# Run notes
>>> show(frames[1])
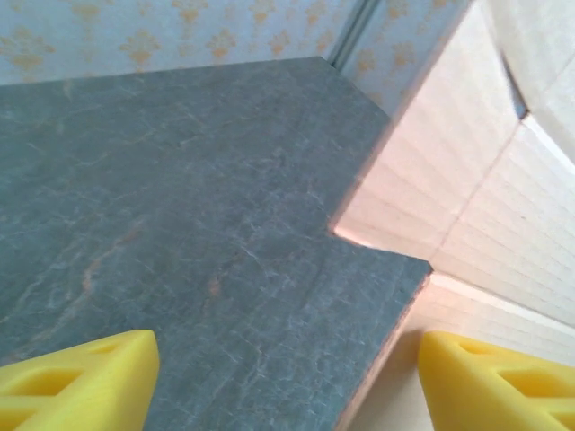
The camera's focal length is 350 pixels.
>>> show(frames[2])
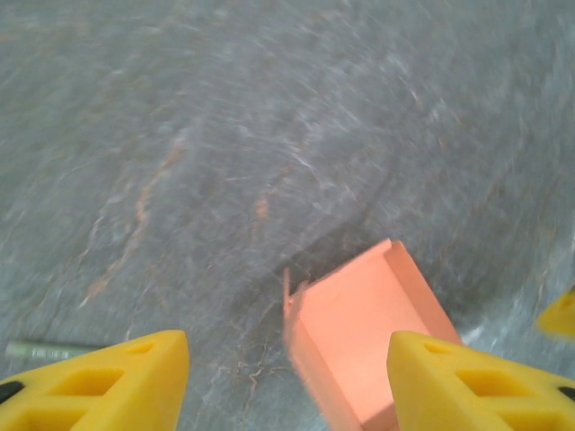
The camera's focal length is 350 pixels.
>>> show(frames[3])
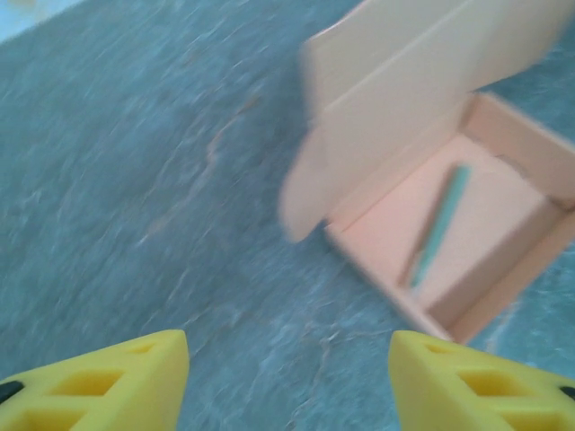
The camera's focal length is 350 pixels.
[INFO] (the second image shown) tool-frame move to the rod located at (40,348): 217 mm left, 168 mm down and 155 mm forward
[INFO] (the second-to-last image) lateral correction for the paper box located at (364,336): right
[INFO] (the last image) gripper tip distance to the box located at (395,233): 192 mm
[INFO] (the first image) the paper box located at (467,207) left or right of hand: right
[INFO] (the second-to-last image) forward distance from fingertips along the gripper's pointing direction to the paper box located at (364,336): 175 mm
